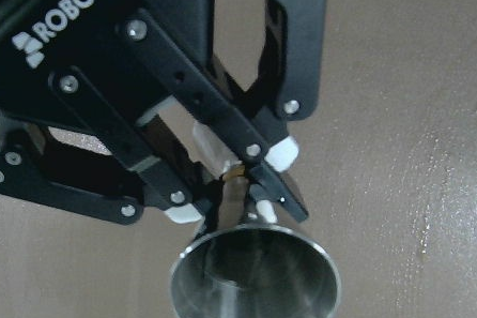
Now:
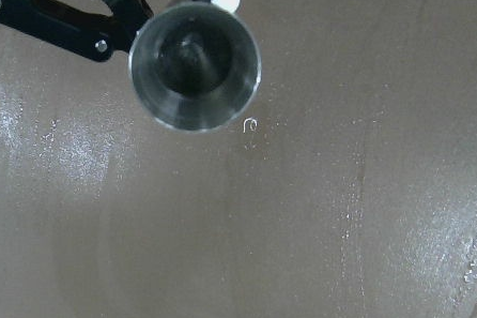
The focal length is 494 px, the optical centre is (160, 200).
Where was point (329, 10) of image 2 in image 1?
[387, 74]
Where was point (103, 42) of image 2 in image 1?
[129, 206]
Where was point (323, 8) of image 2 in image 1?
[379, 72]
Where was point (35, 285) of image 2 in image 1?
out of view
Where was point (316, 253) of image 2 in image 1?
out of view
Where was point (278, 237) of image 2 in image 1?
hidden
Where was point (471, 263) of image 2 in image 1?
out of view
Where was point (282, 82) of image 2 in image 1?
[330, 154]
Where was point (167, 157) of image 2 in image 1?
hidden
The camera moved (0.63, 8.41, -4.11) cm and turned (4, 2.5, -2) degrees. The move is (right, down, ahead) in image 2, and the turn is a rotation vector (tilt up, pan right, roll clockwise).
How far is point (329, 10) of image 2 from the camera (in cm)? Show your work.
Same point in image 1: (387, 74)
Lens distortion: small
With the camera's turn undone = (387, 74) rotated by (-4, -2.5, 2) degrees = (362, 119)
Disparity in y = 119 - 10 = 109 px
Pixels from centre = 119 - 200 = -81 px
Depth = (focal length * move down - pixels from centre * move ahead) / disparity = (494 * 8.41 - (-81) * (-4.11)) / 109 = (4154.54 - 332.91) / 109 = 3821.63 / 109 = 35.1 cm
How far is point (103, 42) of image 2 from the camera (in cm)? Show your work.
Same point in image 1: (129, 206)
Lens distortion: small
With the camera's turn undone = (129, 206) rotated by (-4, -2.5, 2) degrees = (106, 239)
Disparity in y = 239 - 42 = 197 px
Pixels from centre = 239 - 200 = 39 px
Depth = (focal length * move down - pixels from centre * move ahead) / disparity = (494 * 8.41 - 39 * (-4.11)) / 197 = (4154.54 - (-160.29)) / 197 = 4314.83 / 197 = 21.9 cm
